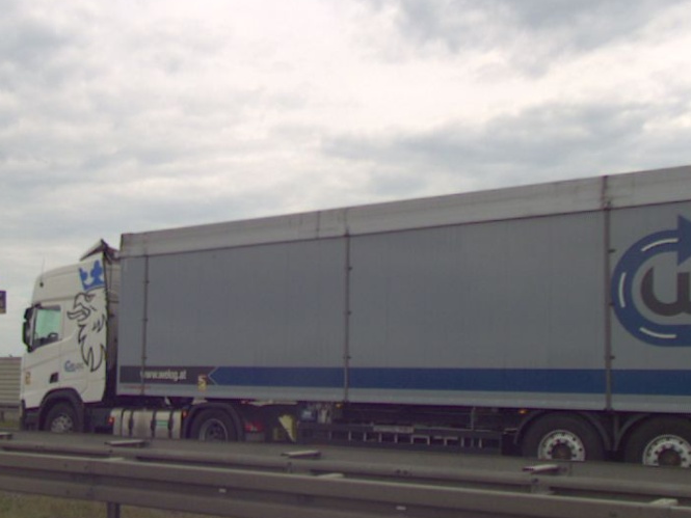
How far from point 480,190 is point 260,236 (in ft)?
12.3

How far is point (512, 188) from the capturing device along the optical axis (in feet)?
47.3

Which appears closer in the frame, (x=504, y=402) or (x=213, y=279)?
(x=504, y=402)

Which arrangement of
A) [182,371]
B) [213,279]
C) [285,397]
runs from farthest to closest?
[213,279]
[182,371]
[285,397]

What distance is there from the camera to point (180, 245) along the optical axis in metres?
17.8

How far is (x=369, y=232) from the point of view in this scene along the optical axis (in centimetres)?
1553

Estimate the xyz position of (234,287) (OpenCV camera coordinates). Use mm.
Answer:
(-1813, 432, 16742)

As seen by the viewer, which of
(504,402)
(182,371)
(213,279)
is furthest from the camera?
(213,279)

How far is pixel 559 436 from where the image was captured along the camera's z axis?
16.3 metres

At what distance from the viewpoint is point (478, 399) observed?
14274 millimetres

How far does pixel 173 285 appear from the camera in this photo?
1752cm

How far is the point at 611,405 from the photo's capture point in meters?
13.4

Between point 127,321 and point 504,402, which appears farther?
point 127,321

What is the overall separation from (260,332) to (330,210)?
2.19 m

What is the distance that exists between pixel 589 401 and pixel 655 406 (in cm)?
77

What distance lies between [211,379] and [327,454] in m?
10.8

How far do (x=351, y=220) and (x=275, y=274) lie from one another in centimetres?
154

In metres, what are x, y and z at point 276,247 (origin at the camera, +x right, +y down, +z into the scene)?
(-1.11, -0.18, 16.39)

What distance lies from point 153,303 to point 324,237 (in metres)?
3.73

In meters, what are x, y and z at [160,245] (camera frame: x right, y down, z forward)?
(-3.27, -0.24, 18.10)

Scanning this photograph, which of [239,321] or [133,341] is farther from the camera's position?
[133,341]

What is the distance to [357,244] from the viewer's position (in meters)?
15.6

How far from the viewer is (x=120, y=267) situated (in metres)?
18.5
